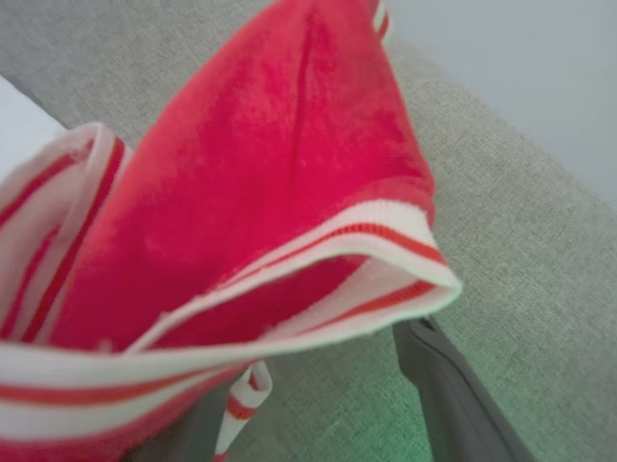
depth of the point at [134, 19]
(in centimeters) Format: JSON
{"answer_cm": 17.5}

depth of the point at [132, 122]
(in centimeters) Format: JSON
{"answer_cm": 15.2}

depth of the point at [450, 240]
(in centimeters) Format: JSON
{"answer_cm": 14.3}

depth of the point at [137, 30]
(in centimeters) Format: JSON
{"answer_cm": 17.2}

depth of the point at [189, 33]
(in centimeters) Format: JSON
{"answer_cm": 17.2}

